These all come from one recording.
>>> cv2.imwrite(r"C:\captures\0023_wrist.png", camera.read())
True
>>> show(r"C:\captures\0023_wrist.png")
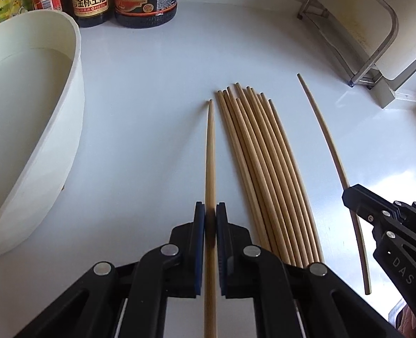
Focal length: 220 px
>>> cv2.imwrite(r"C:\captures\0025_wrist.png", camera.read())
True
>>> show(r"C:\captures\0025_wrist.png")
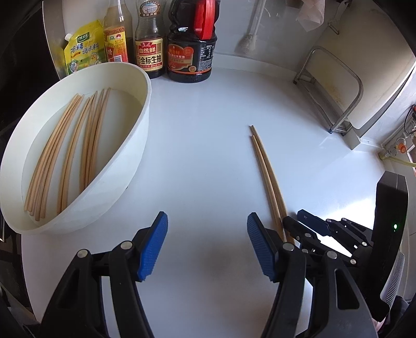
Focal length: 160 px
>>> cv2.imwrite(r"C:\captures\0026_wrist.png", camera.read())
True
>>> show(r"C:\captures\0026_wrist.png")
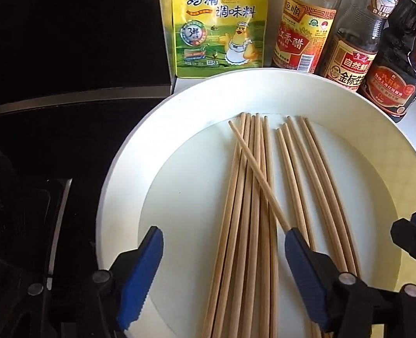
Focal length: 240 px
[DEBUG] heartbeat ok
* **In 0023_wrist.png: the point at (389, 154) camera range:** 265 mm.
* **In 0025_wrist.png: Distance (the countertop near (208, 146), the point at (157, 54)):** 229 mm.
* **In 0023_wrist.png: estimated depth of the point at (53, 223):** 153 mm.
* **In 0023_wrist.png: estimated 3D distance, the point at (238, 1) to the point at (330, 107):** 272 mm.
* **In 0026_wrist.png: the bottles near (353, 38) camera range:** 219 mm.
